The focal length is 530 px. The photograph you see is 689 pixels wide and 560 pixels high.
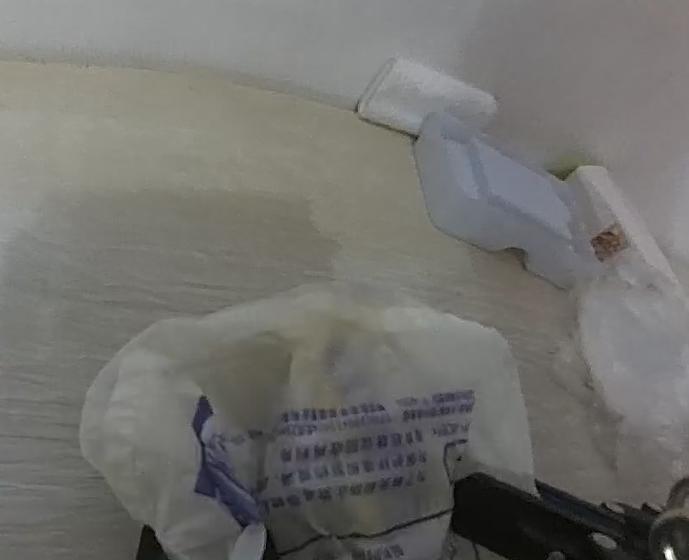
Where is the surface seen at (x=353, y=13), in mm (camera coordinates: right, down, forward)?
(14, -142, 255)

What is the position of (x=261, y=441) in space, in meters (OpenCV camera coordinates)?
(-0.018, 0.036, 0.112)

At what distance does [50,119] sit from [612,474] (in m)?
0.306

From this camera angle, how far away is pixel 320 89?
28.8 centimetres

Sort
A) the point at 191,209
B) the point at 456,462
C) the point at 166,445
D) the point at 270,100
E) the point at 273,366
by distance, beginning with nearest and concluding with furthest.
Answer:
the point at 166,445, the point at 273,366, the point at 456,462, the point at 191,209, the point at 270,100

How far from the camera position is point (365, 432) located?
123 mm

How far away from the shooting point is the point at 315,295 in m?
0.136

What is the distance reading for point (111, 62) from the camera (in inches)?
9.06

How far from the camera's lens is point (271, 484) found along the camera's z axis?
10.9 centimetres

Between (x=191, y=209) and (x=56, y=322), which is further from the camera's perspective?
(x=191, y=209)

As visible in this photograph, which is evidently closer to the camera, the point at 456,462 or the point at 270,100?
the point at 456,462

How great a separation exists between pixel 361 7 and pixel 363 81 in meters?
0.048

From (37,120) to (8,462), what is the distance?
5.73 inches

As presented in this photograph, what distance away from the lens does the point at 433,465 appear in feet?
0.440

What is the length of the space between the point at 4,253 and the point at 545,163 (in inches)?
13.72

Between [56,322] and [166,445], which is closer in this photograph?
[166,445]

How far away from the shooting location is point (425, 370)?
0.140 metres

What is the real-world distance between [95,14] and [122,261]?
14.7 cm

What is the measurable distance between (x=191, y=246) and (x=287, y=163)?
0.072m

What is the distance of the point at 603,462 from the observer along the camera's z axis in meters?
0.230

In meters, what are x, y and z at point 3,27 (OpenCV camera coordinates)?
(-0.154, -0.141, 0.204)

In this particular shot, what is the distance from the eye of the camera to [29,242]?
15.2 cm

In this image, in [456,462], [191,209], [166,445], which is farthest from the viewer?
[191,209]
